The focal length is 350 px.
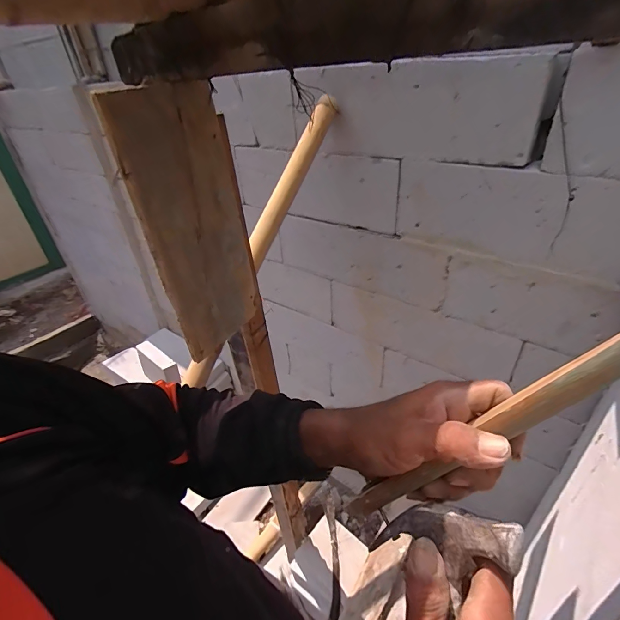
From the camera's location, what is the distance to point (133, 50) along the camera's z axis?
479mm

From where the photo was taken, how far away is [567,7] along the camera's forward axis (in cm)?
22.3

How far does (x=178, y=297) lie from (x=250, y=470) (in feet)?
1.139

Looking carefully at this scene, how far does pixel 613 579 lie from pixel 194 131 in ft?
2.565

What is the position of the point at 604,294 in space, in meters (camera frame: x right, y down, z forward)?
(0.622, -0.033, 0.745)

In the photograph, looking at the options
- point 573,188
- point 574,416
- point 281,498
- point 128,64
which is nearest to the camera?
point 128,64

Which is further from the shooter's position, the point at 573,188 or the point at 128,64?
the point at 573,188

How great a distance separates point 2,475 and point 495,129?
2.873 feet

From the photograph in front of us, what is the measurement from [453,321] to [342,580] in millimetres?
1042

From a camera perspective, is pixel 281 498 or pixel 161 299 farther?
pixel 161 299

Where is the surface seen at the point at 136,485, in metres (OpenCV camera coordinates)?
(-0.110, 0.111, 0.224)

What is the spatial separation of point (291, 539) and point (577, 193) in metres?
1.495

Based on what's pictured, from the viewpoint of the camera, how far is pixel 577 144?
0.645 meters

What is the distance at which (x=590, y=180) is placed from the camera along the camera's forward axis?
0.661m

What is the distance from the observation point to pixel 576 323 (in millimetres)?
813

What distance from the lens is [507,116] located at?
69.2cm

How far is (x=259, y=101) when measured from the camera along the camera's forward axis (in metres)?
1.003

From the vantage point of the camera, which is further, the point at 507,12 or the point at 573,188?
the point at 573,188

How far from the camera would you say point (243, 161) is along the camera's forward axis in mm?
1174

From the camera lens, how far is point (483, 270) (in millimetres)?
884

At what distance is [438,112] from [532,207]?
285 millimetres

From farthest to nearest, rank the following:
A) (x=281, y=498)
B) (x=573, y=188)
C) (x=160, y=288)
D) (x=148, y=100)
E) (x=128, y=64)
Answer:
(x=160, y=288)
(x=281, y=498)
(x=573, y=188)
(x=128, y=64)
(x=148, y=100)

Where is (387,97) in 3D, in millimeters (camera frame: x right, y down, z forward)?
(176, -481, 798)
